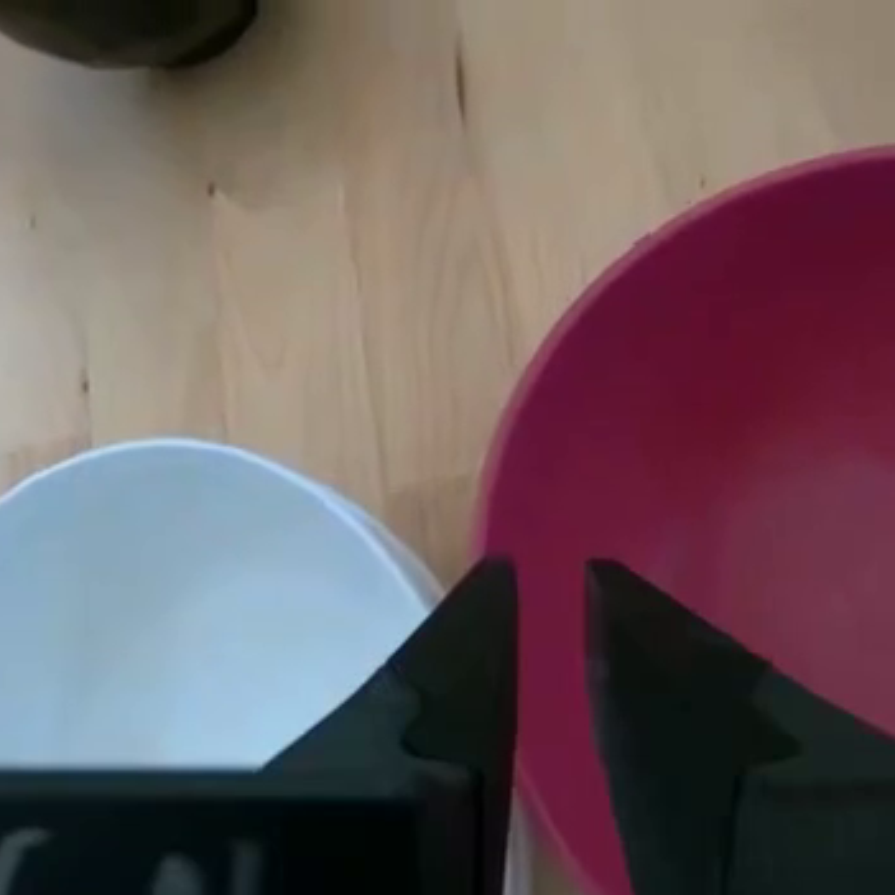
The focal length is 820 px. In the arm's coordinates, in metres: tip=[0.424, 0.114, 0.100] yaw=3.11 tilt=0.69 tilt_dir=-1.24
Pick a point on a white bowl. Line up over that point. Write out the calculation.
White bowl: pixel (131, 613)
Going straight down, the gripper lands at: (642, 643)
Error right in the picture ~ -0.127 m
Error up in the picture ~ 0.007 m
Picture right, in the arm's axes = (cos(yaw), sin(yaw)) = (cos(3.11), sin(3.11)) = (-1.000, 0.032)
Picture up, in the arm's axes = (-sin(yaw), cos(yaw)) = (-0.032, -1.000)
Move = error right * picture right + error up * picture up = -0.127 * (-1.000, 0.032) + 0.007 * (-0.032, -1.000) = (0.127, -0.011) m
Target = tip + move = (0.424, 0.114) + (0.127, -0.011) = (0.551, 0.103) m
Distance to move = sqrt(0.127**2 + (-0.011)**2) = 0.127 m
Already lined up (within 0.02 m)? 0.127 >= 0.02, so no
